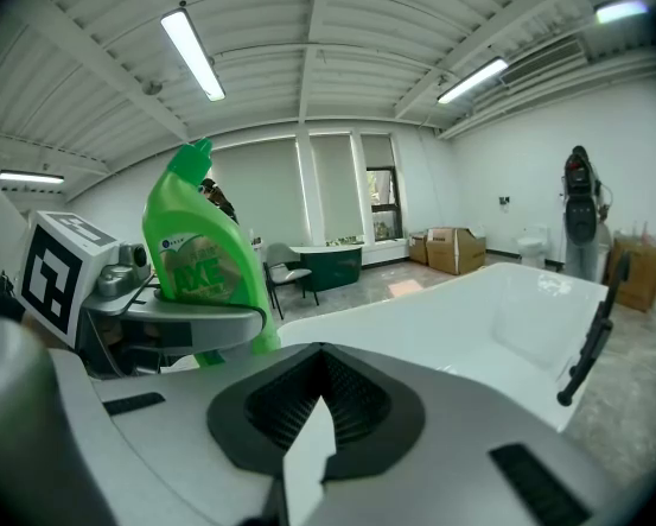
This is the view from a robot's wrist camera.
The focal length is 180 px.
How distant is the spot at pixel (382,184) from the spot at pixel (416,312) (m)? About 3.061 meters
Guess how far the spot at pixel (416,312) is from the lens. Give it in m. About 0.759 meters
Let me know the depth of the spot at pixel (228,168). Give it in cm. About 257.0 centimeters
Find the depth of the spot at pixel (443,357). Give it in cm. About 79.6 centimeters
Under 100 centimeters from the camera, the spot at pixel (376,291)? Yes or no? No
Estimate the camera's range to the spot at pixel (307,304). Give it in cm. About 210.1 centimeters
